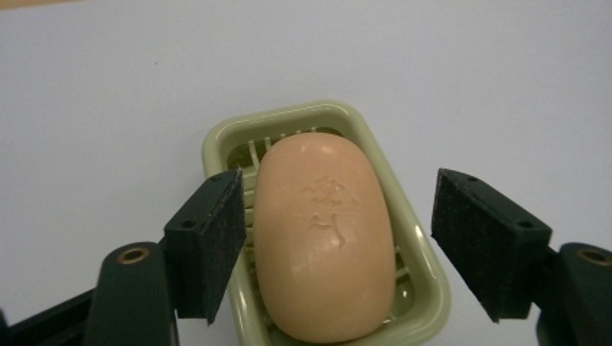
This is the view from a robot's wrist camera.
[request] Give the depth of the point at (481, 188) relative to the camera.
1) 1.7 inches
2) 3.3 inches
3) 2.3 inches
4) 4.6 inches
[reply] 2)
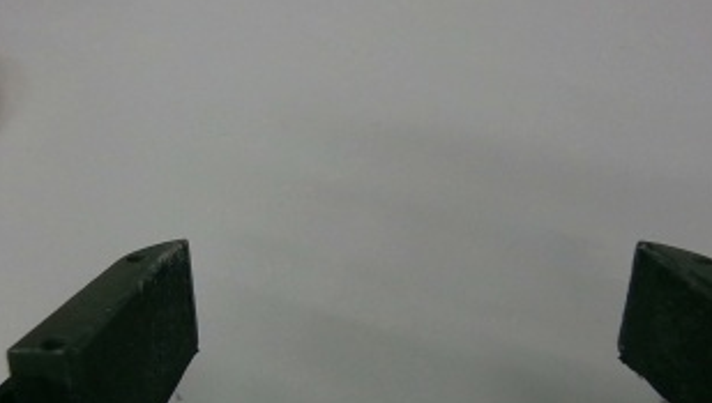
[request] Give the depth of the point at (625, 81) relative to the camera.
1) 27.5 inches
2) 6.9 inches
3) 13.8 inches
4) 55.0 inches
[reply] 2)
